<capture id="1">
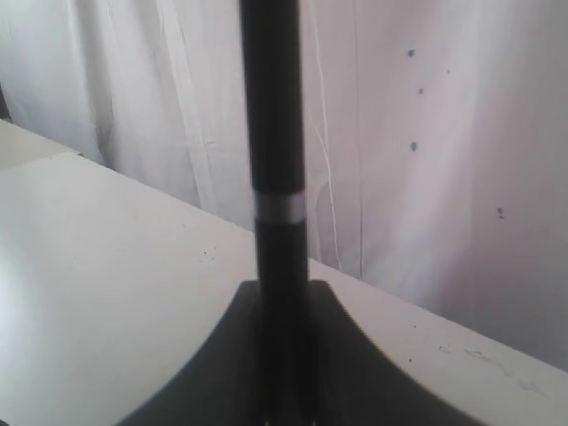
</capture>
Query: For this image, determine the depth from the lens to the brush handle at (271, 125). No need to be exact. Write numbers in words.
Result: three inches
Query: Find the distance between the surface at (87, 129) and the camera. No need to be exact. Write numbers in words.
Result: fifty-four inches
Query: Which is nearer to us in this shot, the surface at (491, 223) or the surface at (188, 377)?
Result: the surface at (188, 377)
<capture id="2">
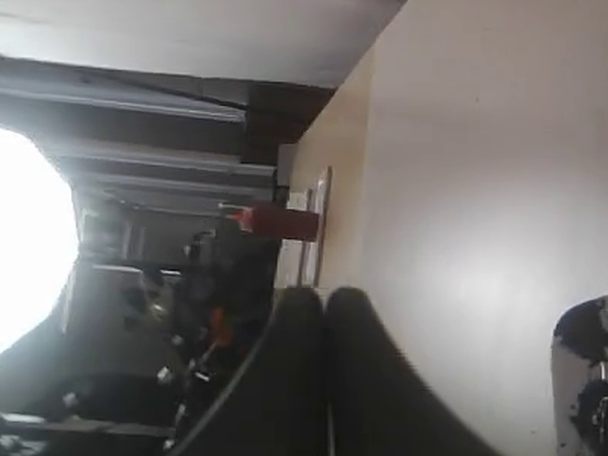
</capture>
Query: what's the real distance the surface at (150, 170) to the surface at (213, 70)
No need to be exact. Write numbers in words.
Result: ninety-one inches
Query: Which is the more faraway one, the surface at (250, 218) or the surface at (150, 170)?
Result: the surface at (150, 170)
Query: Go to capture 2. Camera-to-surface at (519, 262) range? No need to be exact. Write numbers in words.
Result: twenty-one inches
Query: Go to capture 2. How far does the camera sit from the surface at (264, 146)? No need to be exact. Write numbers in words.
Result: one hundred sixty inches
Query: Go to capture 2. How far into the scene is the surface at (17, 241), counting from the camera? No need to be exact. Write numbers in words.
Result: ninety inches
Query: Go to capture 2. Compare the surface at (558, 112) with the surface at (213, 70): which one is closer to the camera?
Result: the surface at (558, 112)
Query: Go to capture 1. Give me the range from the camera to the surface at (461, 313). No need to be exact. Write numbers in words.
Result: twenty-three inches
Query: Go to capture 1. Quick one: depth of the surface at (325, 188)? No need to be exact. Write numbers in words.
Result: twenty-seven inches
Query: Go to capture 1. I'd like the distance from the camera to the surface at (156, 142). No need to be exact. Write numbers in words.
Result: forty-two inches
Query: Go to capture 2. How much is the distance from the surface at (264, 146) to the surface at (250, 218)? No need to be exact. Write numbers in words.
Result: ninety-three inches
